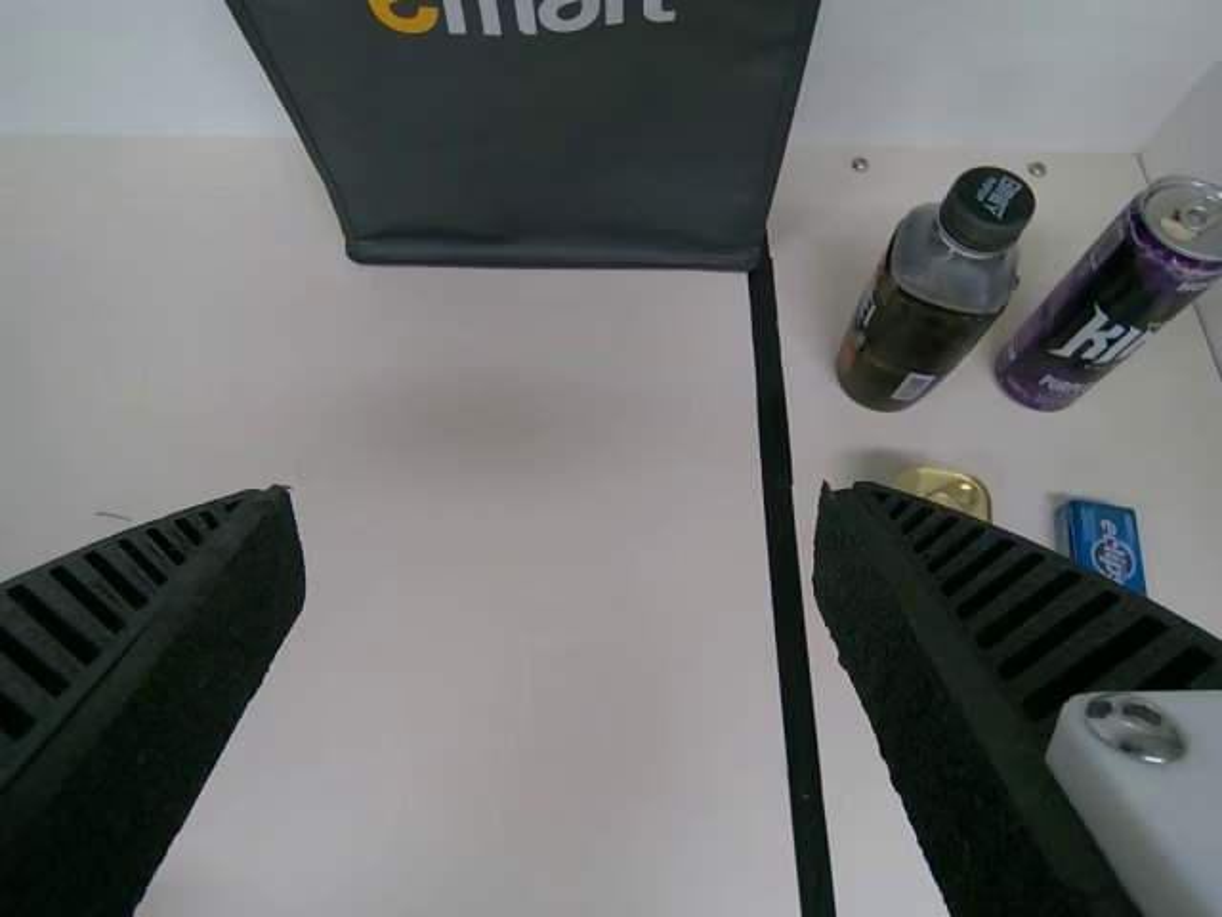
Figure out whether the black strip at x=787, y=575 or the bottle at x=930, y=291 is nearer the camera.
bottle
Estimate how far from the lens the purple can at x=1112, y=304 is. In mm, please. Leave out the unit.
399
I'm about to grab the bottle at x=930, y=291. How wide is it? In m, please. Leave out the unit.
0.066
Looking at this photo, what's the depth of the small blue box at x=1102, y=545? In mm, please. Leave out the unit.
430
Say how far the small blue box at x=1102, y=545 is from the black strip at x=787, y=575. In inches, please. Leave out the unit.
7.1
